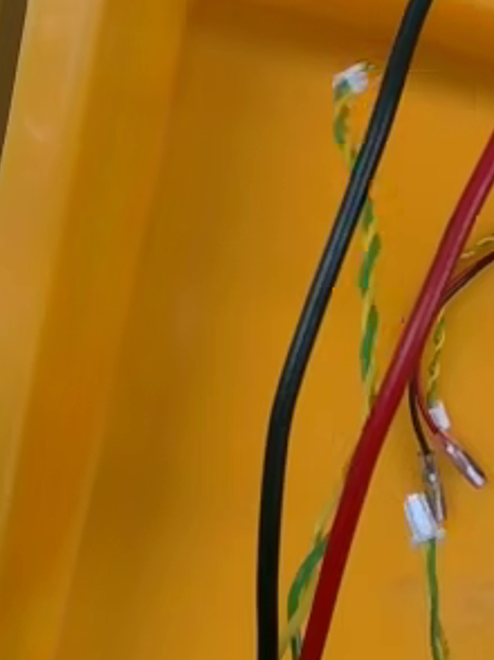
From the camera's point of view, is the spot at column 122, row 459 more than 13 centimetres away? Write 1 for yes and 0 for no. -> 1
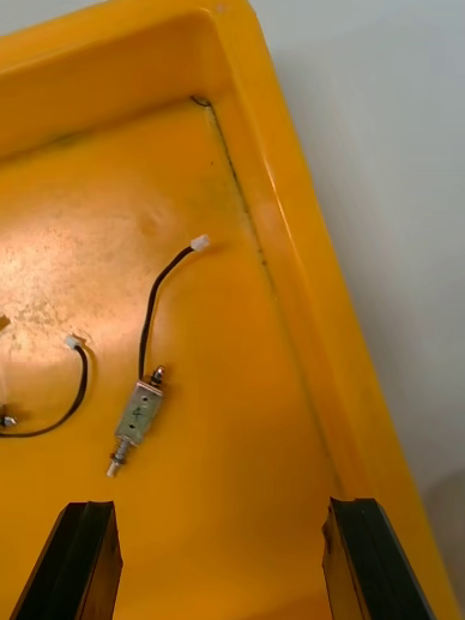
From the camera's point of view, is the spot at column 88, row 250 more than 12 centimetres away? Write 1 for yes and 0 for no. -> 1
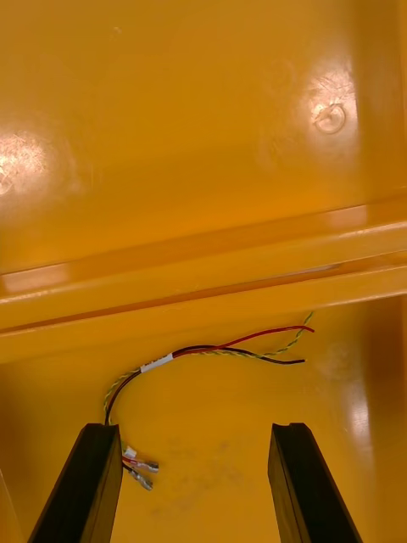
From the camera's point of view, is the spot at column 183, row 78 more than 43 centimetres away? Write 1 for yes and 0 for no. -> 0
